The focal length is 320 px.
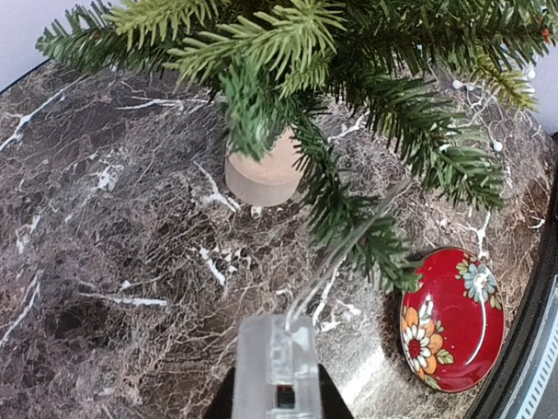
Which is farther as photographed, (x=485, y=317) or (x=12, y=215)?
(x=485, y=317)

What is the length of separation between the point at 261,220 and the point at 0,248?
0.922 feet

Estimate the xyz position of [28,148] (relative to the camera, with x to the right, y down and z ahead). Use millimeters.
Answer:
(-292, -72, 282)

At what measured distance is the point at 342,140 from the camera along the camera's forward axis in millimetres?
364

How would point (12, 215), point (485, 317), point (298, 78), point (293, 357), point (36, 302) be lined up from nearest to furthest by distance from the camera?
point (293, 357)
point (298, 78)
point (36, 302)
point (12, 215)
point (485, 317)

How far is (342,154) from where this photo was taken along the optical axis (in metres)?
0.356

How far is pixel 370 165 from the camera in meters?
0.358

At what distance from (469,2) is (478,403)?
386mm

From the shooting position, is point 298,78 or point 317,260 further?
point 317,260

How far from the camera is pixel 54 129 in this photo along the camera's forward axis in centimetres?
29.8

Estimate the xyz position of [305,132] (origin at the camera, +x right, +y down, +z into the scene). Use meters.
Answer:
(0.013, -0.038, 0.151)

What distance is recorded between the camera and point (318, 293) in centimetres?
28.7

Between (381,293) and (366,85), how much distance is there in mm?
226

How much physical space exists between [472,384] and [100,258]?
39.5 cm

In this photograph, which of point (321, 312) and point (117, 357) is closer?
point (117, 357)

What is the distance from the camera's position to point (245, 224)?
0.300m

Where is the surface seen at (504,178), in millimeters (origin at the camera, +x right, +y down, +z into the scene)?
(355, -49, 408)

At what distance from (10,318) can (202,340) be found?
0.196 metres

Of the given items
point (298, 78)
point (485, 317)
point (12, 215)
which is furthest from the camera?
point (485, 317)

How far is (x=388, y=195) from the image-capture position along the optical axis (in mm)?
345

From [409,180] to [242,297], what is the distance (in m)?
0.240

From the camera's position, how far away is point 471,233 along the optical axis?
35.1 centimetres

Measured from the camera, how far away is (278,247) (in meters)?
0.297
